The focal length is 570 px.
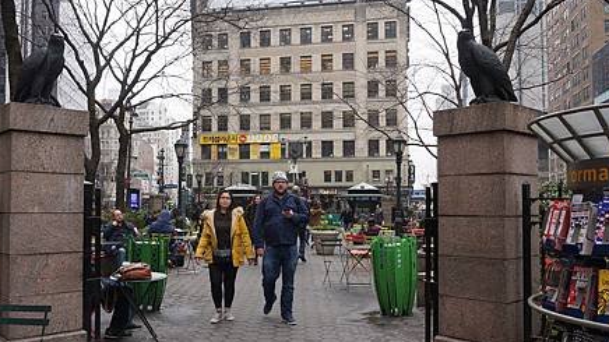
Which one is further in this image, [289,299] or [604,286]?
[289,299]

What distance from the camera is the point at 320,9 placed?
2583 inches

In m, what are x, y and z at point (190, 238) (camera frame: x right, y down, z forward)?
(-3.27, 1.93, 16.14)

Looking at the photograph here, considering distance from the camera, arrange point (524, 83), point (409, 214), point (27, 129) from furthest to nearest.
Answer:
point (409, 214), point (524, 83), point (27, 129)

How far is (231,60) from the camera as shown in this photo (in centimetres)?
6595

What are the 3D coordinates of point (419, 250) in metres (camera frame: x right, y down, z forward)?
(2.27, 1.57, 11.25)

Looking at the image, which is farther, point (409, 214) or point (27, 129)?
point (409, 214)

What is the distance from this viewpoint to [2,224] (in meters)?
4.73

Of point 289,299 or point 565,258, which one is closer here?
point 565,258

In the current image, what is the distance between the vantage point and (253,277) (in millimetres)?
12913

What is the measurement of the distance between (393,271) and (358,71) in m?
56.3

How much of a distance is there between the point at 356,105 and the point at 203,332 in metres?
55.4

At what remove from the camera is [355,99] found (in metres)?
63.2

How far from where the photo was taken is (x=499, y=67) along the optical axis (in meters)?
4.84

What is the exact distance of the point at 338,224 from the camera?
27607mm

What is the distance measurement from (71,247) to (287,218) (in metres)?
3.44

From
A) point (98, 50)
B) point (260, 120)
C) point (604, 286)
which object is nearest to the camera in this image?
point (604, 286)

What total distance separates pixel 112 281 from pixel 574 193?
16.8ft

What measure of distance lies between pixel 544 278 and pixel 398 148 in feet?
61.0

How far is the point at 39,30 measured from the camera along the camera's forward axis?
17145 mm

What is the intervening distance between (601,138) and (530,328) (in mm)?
1816

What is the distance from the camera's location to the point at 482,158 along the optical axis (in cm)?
466

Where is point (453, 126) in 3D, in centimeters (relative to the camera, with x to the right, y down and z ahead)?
(126, -38, 485)
